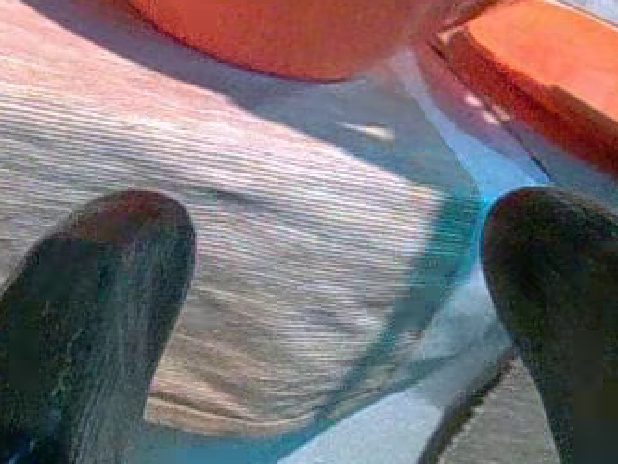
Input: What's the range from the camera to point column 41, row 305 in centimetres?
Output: The distance from the camera to point column 41, row 305 is 7 centimetres.
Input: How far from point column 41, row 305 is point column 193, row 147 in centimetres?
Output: The vector from point column 193, row 147 to point column 41, row 305 has a length of 12 centimetres.
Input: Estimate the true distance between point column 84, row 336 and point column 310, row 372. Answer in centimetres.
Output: distance from point column 84, row 336 to point column 310, row 372 is roughly 16 centimetres
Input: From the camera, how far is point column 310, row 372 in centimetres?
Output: Point column 310, row 372 lies at roughly 22 centimetres from the camera.
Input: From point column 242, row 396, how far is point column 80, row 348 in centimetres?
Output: The straight-line distance between point column 242, row 396 and point column 80, row 348 is 16 centimetres.
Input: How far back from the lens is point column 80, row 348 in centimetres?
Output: Along the camera's viewing axis, point column 80, row 348 is 7 centimetres out.
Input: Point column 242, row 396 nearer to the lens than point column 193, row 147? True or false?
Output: false
